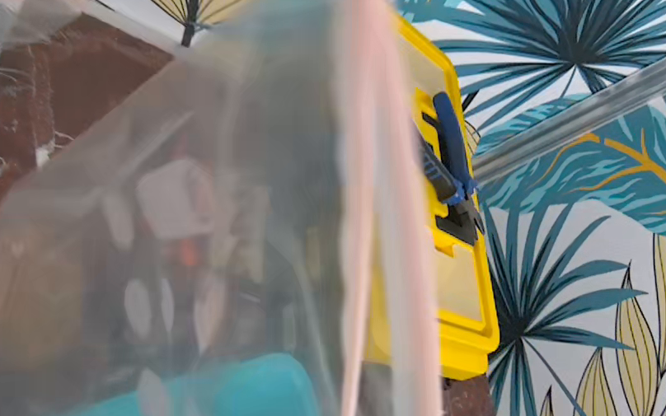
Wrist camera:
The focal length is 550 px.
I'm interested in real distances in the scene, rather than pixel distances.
Measure the straight-line distance from the point at <109, 67> to the point at <494, 79>.
50.1 cm
Measure the straight-line distance from the point at <631, 257> to the point at <578, 278>.
7.9 cm
Measure the straight-line distance from the point at <574, 113> to the point at <471, 262>.
43.2 cm
is the point at <109, 67> more distant from the lens than the point at <494, 79>
True or false?
false
Guess how far the point at <578, 278> is from the lens.
80.9 cm
Distance of the point at <574, 113> from the lens?
84.7 cm
The point at <508, 328> is how far from the camera?
86.7 cm
